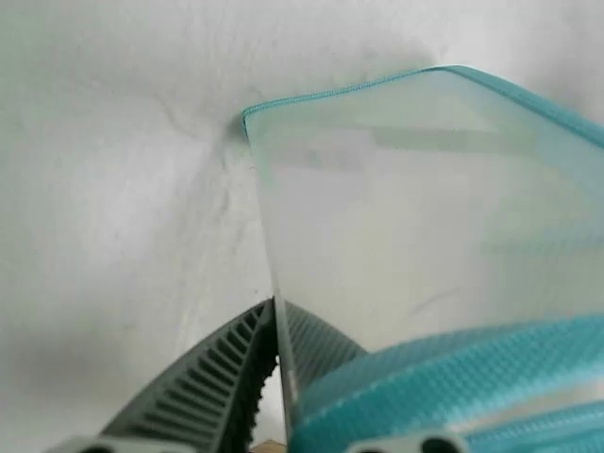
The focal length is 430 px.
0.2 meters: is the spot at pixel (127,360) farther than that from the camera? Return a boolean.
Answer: true
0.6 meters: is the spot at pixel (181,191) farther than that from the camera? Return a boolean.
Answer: false
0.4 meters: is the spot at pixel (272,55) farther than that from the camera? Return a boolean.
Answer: false
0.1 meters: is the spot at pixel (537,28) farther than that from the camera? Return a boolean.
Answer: true
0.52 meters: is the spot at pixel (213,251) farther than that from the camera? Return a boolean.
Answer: false
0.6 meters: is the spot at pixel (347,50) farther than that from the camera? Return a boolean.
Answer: false
